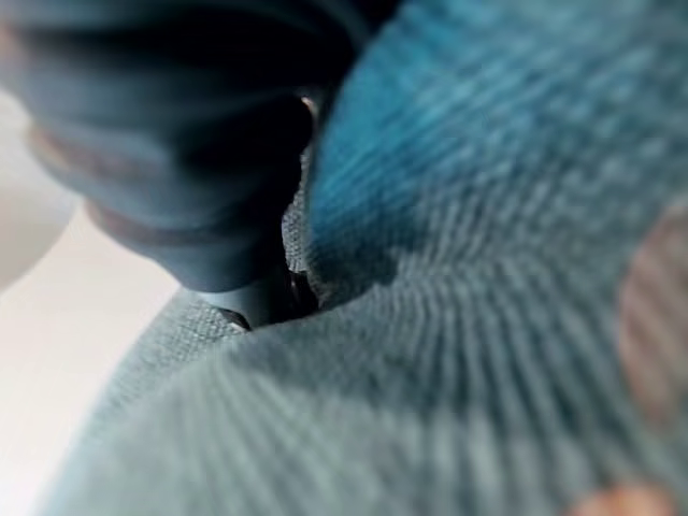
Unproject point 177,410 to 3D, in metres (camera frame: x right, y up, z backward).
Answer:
(-0.039, -0.035, -0.089)

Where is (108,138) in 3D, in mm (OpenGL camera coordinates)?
(-41, 25, -63)

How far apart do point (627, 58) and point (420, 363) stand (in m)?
0.078

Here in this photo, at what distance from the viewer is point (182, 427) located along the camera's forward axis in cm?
8.3

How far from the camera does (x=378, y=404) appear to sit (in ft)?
0.206

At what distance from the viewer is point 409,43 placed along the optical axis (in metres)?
0.092

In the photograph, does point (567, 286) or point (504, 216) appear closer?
point (567, 286)

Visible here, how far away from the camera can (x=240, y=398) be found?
81 millimetres

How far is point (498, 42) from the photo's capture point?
0.278ft

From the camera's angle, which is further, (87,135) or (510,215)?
(510,215)

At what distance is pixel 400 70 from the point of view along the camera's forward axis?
87 mm

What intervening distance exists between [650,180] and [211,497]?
0.357ft

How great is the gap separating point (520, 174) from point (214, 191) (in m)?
0.074

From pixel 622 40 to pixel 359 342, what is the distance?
0.086m

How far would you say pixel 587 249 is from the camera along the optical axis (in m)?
0.075

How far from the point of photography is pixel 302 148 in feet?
0.266

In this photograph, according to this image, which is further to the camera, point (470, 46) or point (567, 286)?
point (470, 46)

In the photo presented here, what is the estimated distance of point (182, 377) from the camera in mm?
99

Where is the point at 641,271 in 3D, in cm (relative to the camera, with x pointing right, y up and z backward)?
(6.0, 0.1, -6.5)

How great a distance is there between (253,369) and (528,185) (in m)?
0.084

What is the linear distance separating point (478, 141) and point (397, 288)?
0.044 meters
